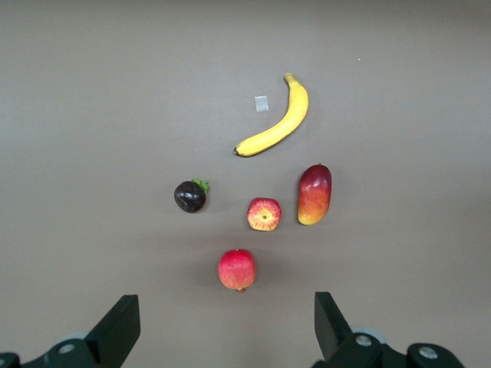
the oblong dark-red fruit est. width:
0.062 m.
the oblong dark-red fruit overall length:
0.115 m.
the apple width estimate:
0.065 m.
the red pomegranate width:
0.074 m.
straight-line distance the oblong dark-red fruit located at x=315, y=195 to the banana located at x=277, y=126:
0.151 m.
